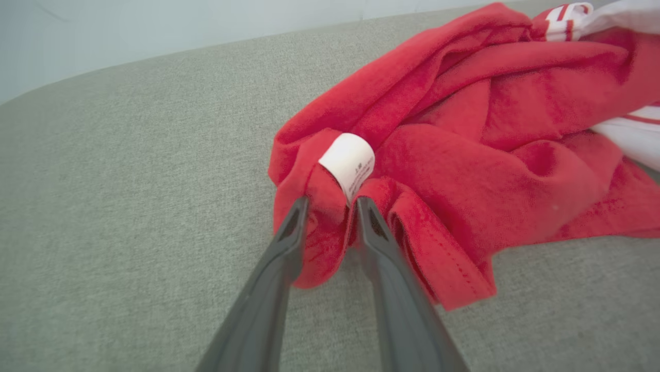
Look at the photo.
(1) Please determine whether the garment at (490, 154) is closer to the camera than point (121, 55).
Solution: yes
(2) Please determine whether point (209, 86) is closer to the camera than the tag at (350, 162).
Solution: no
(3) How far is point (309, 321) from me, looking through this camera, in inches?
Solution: Depth: 4.3 in.
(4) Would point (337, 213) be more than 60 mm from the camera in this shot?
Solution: yes
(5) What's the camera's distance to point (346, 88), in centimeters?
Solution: It's 11.2 cm away.
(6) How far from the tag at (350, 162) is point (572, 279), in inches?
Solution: roughly 4.5 in
